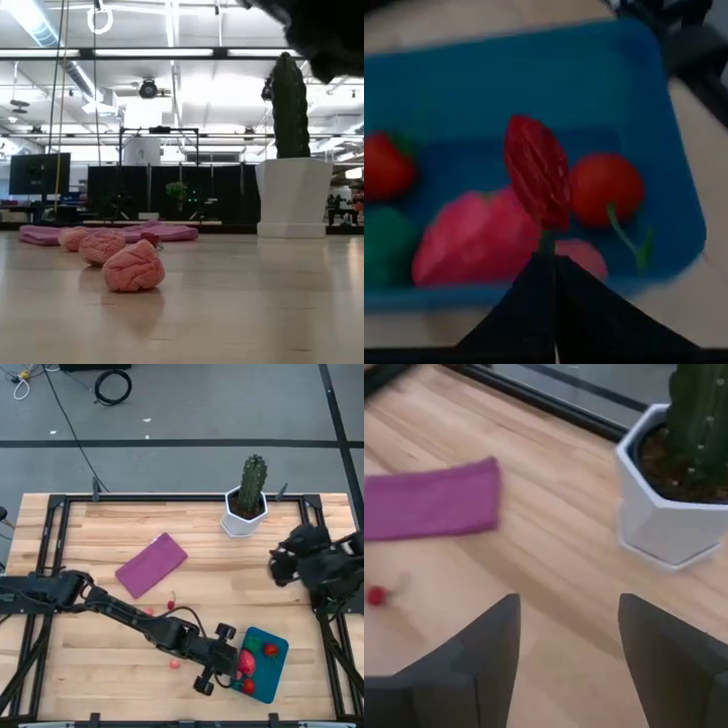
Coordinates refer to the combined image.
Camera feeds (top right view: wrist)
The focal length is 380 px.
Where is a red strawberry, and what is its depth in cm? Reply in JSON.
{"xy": [382, 169], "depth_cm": 21.1}
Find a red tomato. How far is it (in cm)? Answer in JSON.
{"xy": [606, 189], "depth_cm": 19.3}
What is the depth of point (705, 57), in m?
0.240
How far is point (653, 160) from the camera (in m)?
0.188
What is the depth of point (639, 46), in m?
0.193
